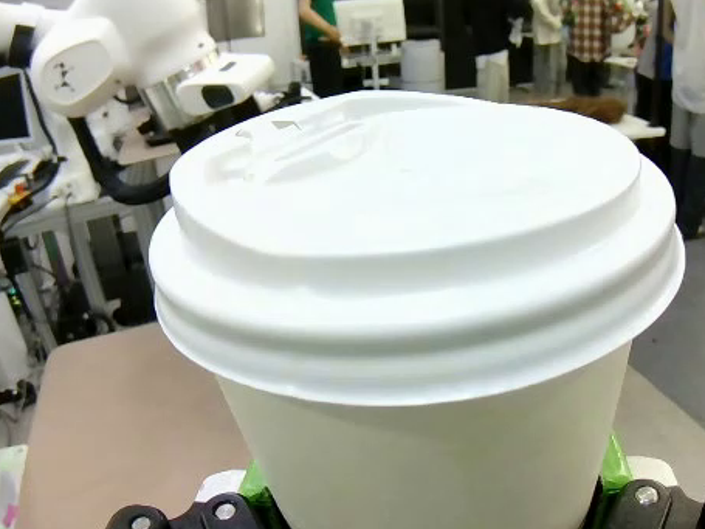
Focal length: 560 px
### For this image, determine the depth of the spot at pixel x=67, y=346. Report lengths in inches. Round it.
approx. 35 in

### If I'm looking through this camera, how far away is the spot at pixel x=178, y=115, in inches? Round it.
approx. 20 in

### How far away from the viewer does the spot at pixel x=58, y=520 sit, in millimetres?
approx. 555 mm

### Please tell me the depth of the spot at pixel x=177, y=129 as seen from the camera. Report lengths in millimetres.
approx. 524 mm

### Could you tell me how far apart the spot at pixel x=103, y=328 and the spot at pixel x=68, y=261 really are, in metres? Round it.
approx. 0.36 m

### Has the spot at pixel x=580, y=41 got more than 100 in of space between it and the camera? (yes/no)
yes

